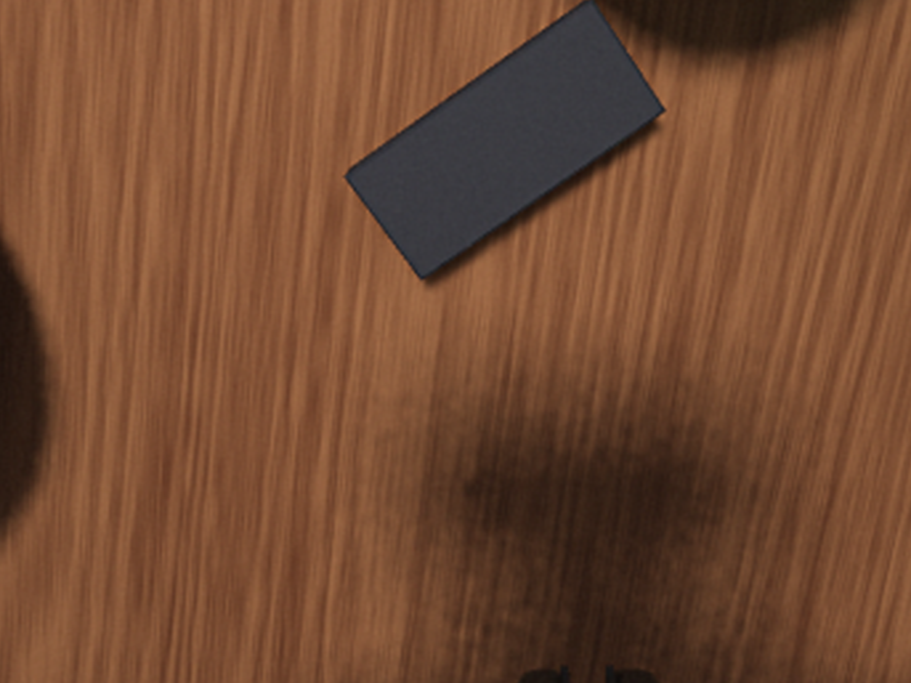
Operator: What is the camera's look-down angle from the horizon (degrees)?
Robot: 72
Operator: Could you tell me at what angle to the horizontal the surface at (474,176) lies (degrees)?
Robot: 0
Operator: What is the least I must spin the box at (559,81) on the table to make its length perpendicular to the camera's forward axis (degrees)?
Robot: 35
